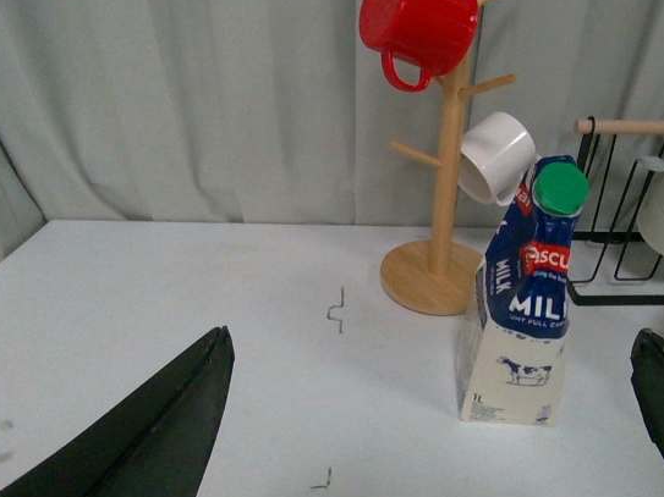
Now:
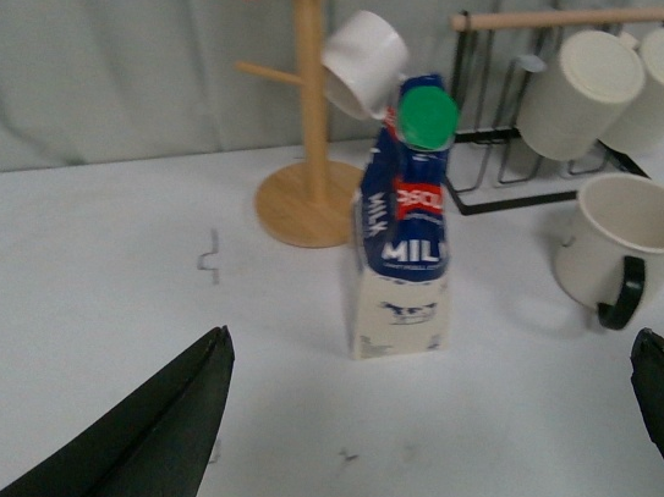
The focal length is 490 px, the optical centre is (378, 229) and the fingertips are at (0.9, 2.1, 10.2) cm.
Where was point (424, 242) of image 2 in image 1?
[549, 299]
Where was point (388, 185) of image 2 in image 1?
[515, 253]
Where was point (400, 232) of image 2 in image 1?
[527, 287]
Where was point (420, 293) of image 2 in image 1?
[538, 351]
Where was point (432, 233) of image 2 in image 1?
[557, 292]
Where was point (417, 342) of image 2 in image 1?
[527, 410]
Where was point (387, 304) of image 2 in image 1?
[504, 359]
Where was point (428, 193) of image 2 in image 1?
[556, 254]
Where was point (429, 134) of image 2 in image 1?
[563, 201]
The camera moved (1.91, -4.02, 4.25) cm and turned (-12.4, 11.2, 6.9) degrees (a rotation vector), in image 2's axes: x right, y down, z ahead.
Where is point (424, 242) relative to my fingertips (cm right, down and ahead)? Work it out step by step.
In image 1: (549, 299)
Lens distortion: small
Corrected for the turn = (549, 299) rotated by (12.4, -11.2, -6.9) degrees = (447, 177)
Disparity in y = 177 - 242 = -65 px
Pixels from centre = 177 - 229 = -52 px
Depth = (focal length * move down - pixels from centre * move ahead) / disparity = (490 * (-4.02) - (-52) * 4.25) / (-65) = (-1969.8 - (-221)) / (-65) = -1748.8 / (-65) = 26.9 cm
Right of the camera = (x - centre x) * depth / focal length = (424 - 378) * 26.9 / 490 = 2.5 cm
Down from the camera = (y - centre y) * depth / focal length = (242 - 229) * 26.9 / 490 = 0.7 cm
Offset = (right, down, depth) - fingertips = (2.5, 0.7, 26.9) - (0.9, 2.1, 10.2) = (1.6, -1.4, 16.7) cm
Would the fingertips close on that exact spot? no
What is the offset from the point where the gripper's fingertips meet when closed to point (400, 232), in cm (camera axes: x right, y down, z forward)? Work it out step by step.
In image 1: (527, 287)
Lens distortion: small
Corrected for the turn = (527, 287) rotated by (12.4, -11.2, -6.9) degrees = (426, 168)
Disparity in y = 168 - 232 = -64 px
Pixels from centre = 168 - 229 = -61 px
Depth = (focal length * move down - pixels from centre * move ahead) / disparity = (490 * (-4.02) - (-61) * 4.25) / (-64) = (-1969.8 - (-259.25)) / (-64) = -1710.55 / (-64) = 26.7 cm
Right of the camera = (x - centre x) * depth / focal length = (400 - 378) * 26.7 / 490 = 1.2 cm
Down from the camera = (y - centre y) * depth / focal length = (232 - 229) * 26.7 / 490 = 0.2 cm
Offset = (right, down, depth) - fingertips = (1.2, 0.2, 26.7) - (0.9, 2.1, 10.2) = (0.3, -1.9, 16.5) cm
Would the fingertips close on that exact spot? no
